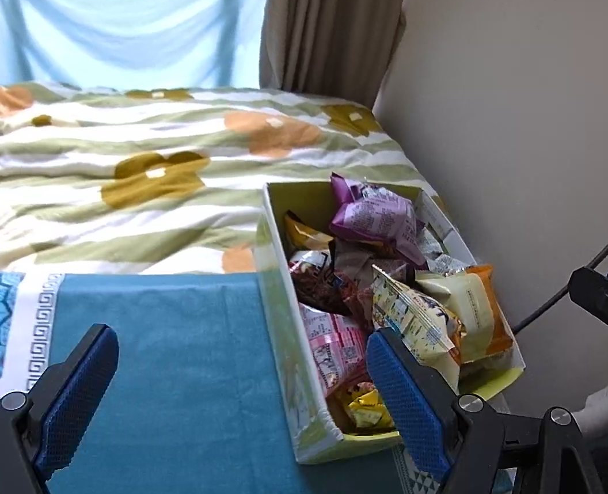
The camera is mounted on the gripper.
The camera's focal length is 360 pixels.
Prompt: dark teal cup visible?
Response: No.

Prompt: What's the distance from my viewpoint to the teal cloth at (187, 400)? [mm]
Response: Approximately 340 millimetres.

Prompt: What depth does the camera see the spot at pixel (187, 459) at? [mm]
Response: Approximately 298 millimetres.

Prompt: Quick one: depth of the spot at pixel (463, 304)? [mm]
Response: Approximately 324 millimetres.

